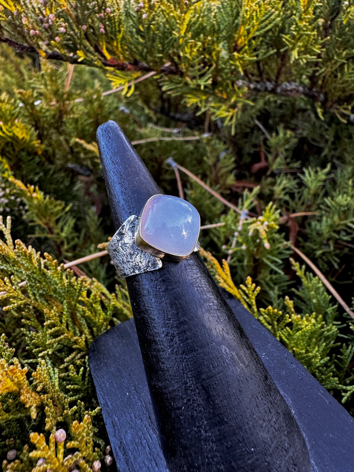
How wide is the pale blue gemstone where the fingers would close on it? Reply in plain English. Roughly 1.2 cm.
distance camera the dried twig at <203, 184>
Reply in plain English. 14.5 cm.
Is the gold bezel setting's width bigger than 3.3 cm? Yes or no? No.
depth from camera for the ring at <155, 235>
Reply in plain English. The camera is 8.1 cm from the ring at <155, 235>.
